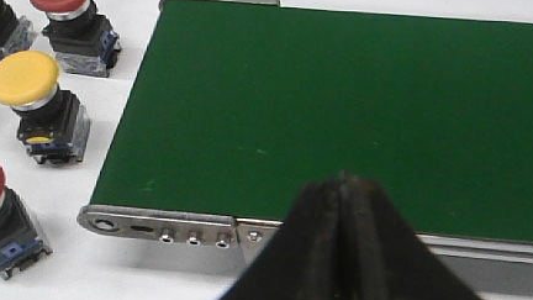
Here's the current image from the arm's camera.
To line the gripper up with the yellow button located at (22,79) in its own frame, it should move 174 mm to the left and 47 mm down.
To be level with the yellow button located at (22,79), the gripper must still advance 232 mm.
